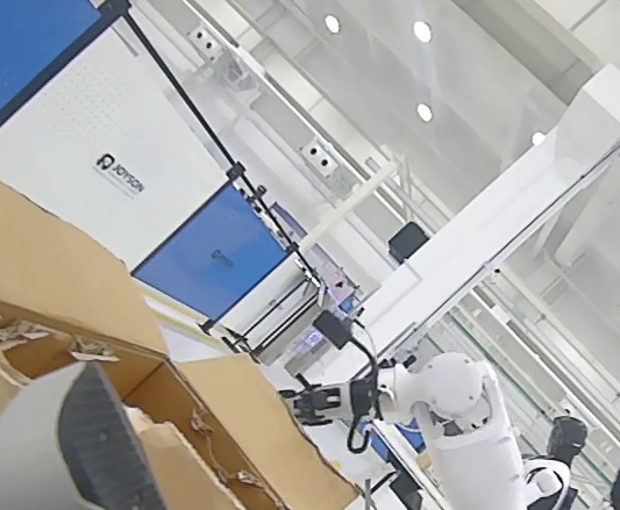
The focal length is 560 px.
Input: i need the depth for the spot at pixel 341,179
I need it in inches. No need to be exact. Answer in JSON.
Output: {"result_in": 301}
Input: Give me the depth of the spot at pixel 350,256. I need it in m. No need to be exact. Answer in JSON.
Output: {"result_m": 7.15}
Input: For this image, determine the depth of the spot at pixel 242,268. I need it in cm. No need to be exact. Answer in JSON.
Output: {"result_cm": 454}
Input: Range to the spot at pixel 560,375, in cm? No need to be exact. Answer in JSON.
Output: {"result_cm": 664}
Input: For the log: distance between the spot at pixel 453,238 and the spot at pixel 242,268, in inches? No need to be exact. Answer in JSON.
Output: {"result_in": 87}
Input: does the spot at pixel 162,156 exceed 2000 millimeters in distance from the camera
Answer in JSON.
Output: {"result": true}
